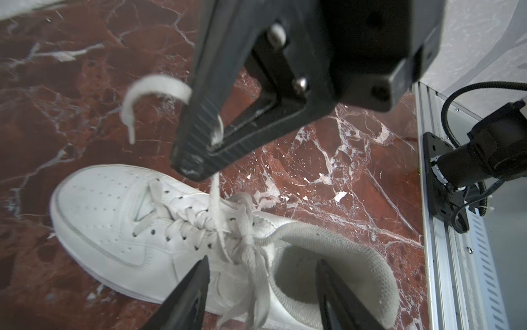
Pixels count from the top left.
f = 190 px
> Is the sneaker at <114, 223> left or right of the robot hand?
Left.
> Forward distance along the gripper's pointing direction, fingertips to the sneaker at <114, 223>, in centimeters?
Roughly 5.2 cm.
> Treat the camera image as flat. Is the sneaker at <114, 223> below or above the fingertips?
Above.
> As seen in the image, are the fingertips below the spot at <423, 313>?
No.
